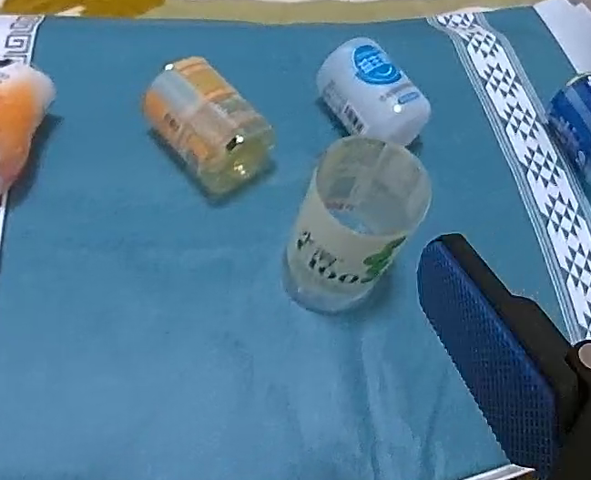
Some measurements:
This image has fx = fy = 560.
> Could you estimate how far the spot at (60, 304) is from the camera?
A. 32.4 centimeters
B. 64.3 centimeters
A.
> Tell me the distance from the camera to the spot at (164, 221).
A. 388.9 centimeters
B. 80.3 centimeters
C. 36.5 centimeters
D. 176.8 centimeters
C.
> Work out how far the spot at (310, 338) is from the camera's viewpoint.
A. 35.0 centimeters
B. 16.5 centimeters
A.
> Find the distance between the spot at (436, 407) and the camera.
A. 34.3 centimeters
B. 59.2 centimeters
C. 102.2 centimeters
A.
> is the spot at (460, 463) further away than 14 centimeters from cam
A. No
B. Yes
B.
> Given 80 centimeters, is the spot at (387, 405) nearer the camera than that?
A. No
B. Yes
B.
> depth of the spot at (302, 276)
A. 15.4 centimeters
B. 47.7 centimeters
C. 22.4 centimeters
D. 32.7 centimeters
D.
